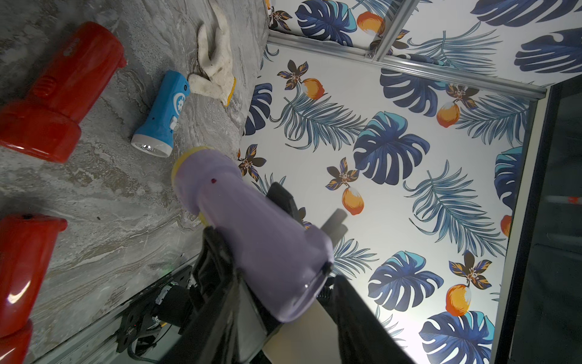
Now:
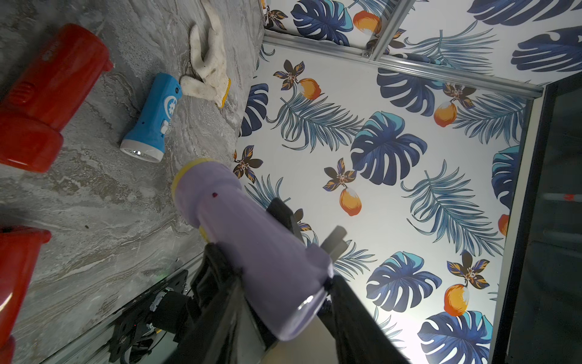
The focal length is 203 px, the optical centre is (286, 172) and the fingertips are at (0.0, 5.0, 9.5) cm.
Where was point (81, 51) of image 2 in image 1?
[98, 47]
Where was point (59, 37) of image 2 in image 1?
[79, 34]
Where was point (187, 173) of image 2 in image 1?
[187, 160]
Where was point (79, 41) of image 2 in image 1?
[97, 38]
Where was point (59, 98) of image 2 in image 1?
[78, 91]
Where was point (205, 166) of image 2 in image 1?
[205, 154]
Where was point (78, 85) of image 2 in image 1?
[95, 80]
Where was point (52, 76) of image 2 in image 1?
[72, 71]
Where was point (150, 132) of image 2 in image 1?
[160, 127]
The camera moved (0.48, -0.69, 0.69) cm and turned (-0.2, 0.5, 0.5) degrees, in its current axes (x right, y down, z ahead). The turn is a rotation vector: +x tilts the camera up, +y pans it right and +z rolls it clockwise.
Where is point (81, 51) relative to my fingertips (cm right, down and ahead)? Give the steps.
Same point in image 1: (98, 47)
Lens distortion: small, but non-square pixels can throw off triangulation
Depth by eye ≈ 17.5 cm
Right of the camera ≈ -17.8 cm
Down from the camera ≈ -9.8 cm
Offset = (right, down, depth) - fingertips = (-17.8, -9.8, 17.5) - (0.0, 5.0, 9.5) = (-17.8, -14.8, 8.0) cm
Between the fingers? no
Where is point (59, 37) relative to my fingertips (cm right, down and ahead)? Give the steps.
Same point in image 1: (79, 34)
Lens distortion: small
Without the rotation = (79, 34) rotated by (0.2, -0.5, -0.5) degrees = (74, 34)
Disparity in x = 74 - 59 = 15 px
Pixels from centre = 74 - 286 = -212 px
Depth = (focal length · move right - pixels from centre · move ahead) / disparity = (203 · 0.48 - (-212) · 0.69) / 15 = (97.44 - (-146.28)) / 15 = 243.72 / 15 = 16.2 cm
Right of the camera ≈ -18.2 cm
Down from the camera ≈ -10.1 cm
Offset = (right, down, depth) - fingertips = (-18.2, -10.1, 16.2) - (0.0, 5.0, 9.5) = (-18.2, -15.1, 6.7) cm
Between the fingers? no
